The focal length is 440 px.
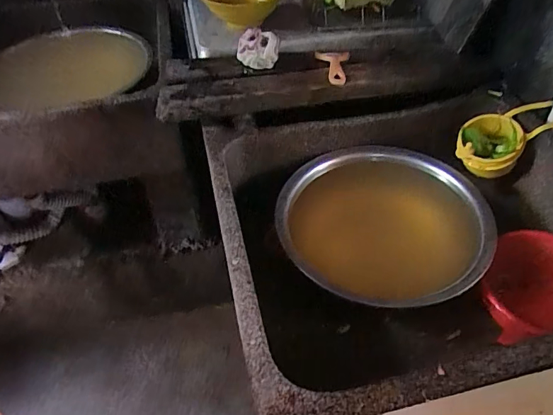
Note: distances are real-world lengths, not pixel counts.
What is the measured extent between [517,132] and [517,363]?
0.45 m

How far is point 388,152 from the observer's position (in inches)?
32.56

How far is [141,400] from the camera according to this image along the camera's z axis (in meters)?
1.29

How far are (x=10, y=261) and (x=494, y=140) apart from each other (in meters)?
1.18

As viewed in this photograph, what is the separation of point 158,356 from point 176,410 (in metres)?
0.16

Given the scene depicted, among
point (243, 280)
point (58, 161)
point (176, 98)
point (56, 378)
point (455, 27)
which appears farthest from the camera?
point (56, 378)

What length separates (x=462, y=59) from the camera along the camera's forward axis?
0.85m

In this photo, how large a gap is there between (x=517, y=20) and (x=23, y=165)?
100.4cm

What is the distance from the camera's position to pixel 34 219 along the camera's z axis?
129.2 centimetres

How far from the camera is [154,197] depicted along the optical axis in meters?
1.21

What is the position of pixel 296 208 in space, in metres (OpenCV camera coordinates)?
(0.036, 0.002, 0.796)

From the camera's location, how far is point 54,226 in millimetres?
1253

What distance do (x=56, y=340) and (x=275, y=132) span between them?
0.97m

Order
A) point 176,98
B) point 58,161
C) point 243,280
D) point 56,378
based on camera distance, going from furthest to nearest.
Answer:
point 56,378, point 58,161, point 176,98, point 243,280

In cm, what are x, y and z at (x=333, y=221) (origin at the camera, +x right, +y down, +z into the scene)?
(10.5, 2.5, 80.6)

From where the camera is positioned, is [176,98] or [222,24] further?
[222,24]

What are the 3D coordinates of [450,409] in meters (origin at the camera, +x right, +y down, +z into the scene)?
(0.161, 0.187, 0.400)

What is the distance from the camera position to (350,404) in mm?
428

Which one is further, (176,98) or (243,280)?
(176,98)

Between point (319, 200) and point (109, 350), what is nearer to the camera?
point (319, 200)

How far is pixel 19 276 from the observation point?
4.119 ft

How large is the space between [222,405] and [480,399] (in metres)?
1.02

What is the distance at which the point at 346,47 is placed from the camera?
933mm
